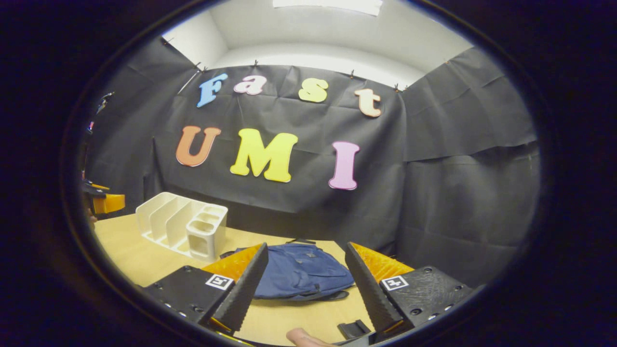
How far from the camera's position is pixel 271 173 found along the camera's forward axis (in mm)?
864

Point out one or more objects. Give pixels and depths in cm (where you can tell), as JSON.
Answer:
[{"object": "schoolbag", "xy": [301, 270]}, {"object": "black strap buckle", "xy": [354, 329]}, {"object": "bookshelf", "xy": [182, 224], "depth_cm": 47.0}]

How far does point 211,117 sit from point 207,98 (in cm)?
20.8

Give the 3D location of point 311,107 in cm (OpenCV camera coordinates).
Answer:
(3.6, -59.4, 90.9)

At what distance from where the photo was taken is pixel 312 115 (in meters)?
0.912

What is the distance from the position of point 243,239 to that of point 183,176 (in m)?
0.596

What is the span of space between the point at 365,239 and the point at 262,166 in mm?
789

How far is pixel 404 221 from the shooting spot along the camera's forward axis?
779mm

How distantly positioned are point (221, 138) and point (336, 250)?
101.9 cm

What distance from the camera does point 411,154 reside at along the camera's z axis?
79.5 cm

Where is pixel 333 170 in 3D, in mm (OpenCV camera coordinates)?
(156, -114, 866)

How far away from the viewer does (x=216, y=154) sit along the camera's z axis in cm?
84.1

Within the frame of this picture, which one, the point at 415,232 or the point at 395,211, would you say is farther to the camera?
the point at 395,211

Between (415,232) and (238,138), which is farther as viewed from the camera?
(238,138)

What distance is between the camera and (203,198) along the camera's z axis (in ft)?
2.680

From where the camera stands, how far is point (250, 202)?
33.04 inches

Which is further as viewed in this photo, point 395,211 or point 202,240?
point 395,211

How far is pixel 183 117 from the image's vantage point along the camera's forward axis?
2.436 ft
